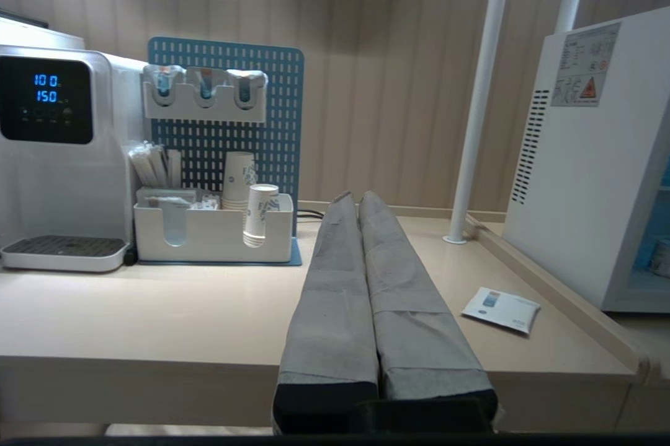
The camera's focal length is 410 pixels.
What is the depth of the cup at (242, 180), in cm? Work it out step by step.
Actual size ≈ 6.3 cm
Edges: (223, 178), (256, 182)
Size in pixels = √((256 - 223)² + (182 - 178)²) = 33 px
Depth = focal length · actual size / size in pixels = 410 · 6.3 / 33 = 78.3 cm
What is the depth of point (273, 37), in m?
1.008
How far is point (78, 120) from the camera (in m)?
0.628
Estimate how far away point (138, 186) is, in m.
0.741
